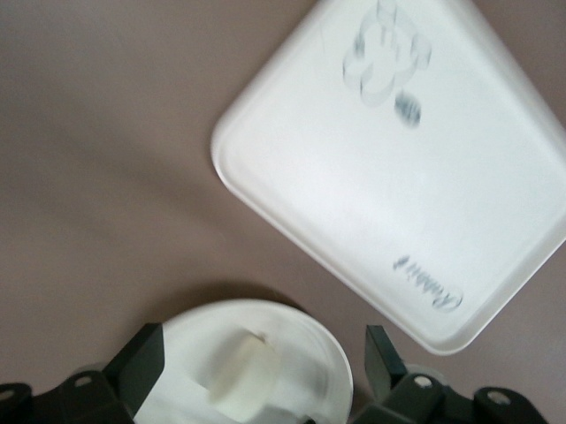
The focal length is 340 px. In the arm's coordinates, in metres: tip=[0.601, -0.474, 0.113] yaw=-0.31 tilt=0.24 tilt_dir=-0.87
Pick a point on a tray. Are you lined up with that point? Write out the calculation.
Tray: pixel (397, 177)
Going straight down, the gripper lands at: (244, 265)
Gap right in the picture ≈ 0.125 m
Gap up in the picture ≈ 0.065 m
Picture right, in the arm's axes = (cos(yaw), sin(yaw)) = (cos(-0.31), sin(-0.31)) = (0.952, -0.305)
Picture up, in the arm's axes = (-sin(yaw), cos(yaw)) = (0.305, 0.952)
Move = gap right * picture right + gap up * picture up = 0.125 * (0.952, -0.305) + 0.065 * (0.305, 0.952) = (0.139, 0.024) m
Target = tip + move = (0.601, -0.474) + (0.139, 0.024) = (0.740, -0.450) m
Distance to move = sqrt(0.139^2 + 0.024^2) = 0.141 m
Lined up (within 0.02 m)? 0.141 >= 0.02, so no
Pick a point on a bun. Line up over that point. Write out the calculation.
Bun: pixel (242, 380)
Going straight down, the gripper lands at: (244, 265)
Gap right in the picture ≈ -0.007 m
Gap up in the picture ≈ -0.100 m
Picture right, in the arm's axes = (cos(yaw), sin(yaw)) = (cos(-0.31), sin(-0.31)) = (0.952, -0.305)
Picture up, in the arm's axes = (-sin(yaw), cos(yaw)) = (0.305, 0.952)
Move = gap right * picture right + gap up * picture up = -0.007 * (0.952, -0.305) + (-0.100) * (0.305, 0.952) = (-0.037, -0.093) m
Target = tip + move = (0.601, -0.474) + (-0.037, -0.093) = (0.564, -0.567) m
Distance to move = sqrt((-0.037)^2 + (-0.093)^2) = 0.100 m
Lined up before moving (within 0.02 m)? 0.100 >= 0.02, so no
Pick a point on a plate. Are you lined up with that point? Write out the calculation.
Plate: pixel (309, 344)
Going straight down, the gripper lands at: (244, 265)
Gap right in the picture ≈ 0.052 m
Gap up in the picture ≈ -0.078 m
Picture right, in the arm's axes = (cos(yaw), sin(yaw)) = (cos(-0.31), sin(-0.31)) = (0.952, -0.305)
Picture up, in the arm's axes = (-sin(yaw), cos(yaw)) = (0.305, 0.952)
Move = gap right * picture right + gap up * picture up = 0.052 * (0.952, -0.305) + (-0.078) * (0.305, 0.952) = (0.026, -0.090) m
Target = tip + move = (0.601, -0.474) + (0.026, -0.090) = (0.627, -0.564) m
Distance to move = sqrt(0.026^2 + (-0.090)^2) = 0.094 m
Lined up (within 0.02 m)? 0.094 >= 0.02, so no
